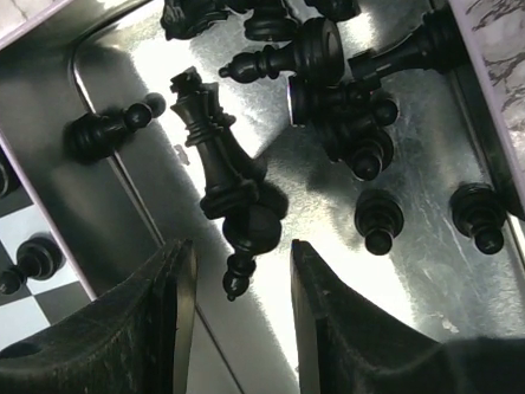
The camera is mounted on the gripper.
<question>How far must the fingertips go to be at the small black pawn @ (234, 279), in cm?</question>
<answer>3.3</answer>
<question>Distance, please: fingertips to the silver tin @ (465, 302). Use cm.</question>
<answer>8.2</answer>
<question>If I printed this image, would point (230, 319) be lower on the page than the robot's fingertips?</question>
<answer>yes</answer>
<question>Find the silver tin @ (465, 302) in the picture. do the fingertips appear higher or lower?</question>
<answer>higher</answer>
